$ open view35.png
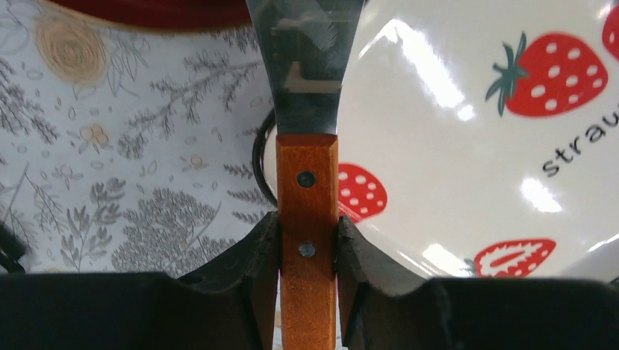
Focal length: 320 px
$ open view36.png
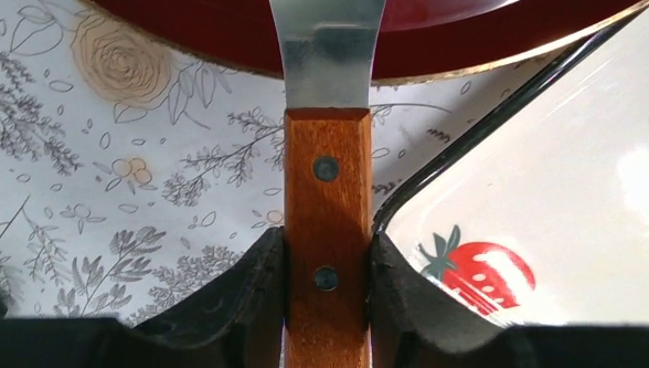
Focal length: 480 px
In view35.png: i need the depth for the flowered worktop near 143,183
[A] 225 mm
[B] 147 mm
A
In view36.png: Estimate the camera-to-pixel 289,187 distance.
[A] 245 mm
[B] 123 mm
B
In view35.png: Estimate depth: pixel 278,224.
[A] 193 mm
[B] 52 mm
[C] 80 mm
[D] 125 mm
D
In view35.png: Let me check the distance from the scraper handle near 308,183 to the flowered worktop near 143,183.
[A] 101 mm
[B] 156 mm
B
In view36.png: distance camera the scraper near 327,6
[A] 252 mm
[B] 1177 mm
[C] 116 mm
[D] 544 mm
C
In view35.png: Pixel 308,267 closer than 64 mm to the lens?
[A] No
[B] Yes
A
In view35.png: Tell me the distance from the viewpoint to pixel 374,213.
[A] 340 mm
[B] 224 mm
B
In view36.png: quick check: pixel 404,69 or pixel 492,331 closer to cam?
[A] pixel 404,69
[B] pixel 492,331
B
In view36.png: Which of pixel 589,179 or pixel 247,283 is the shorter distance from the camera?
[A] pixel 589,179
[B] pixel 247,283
B
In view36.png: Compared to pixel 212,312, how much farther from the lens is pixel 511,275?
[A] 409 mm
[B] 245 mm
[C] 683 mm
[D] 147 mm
D
